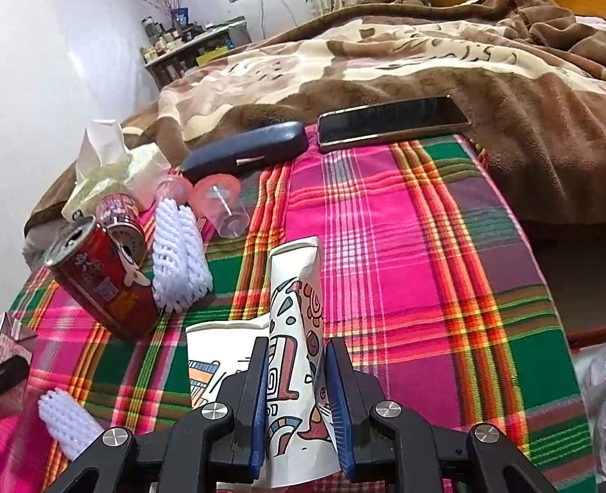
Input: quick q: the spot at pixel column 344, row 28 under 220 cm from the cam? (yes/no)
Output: Yes.
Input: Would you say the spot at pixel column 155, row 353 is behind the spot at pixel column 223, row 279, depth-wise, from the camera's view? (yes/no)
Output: No.
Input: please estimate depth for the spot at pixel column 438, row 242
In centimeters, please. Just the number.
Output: 19.1
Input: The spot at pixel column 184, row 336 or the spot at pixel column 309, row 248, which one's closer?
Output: spot at pixel column 309, row 248
